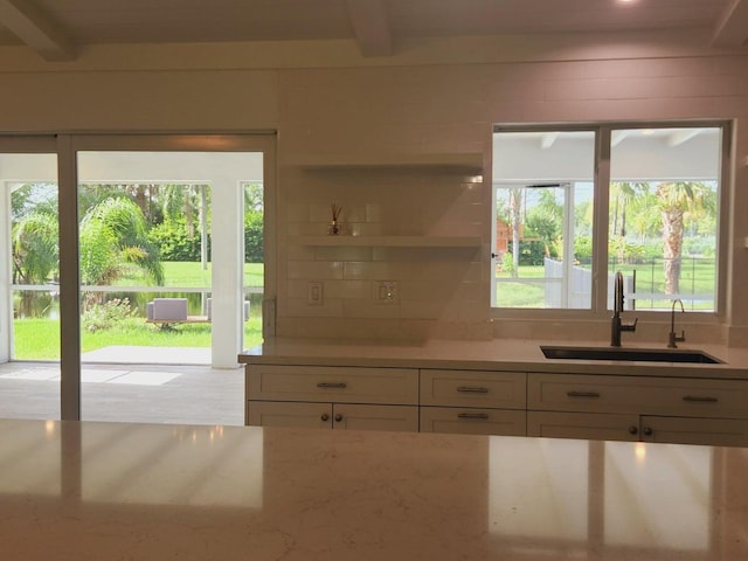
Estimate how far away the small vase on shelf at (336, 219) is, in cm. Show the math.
Endpoints: (336, 204), (334, 235)
Actual size ≈ 16.5 cm
Size in the image = sqrt((336 - 334)^2 + (235 - 204)^2) = 31 px
Focal length ≈ 550 px
Distance = focal length * actual size / size in the image = 550 * 16.5 / 31 = 292.7 cm
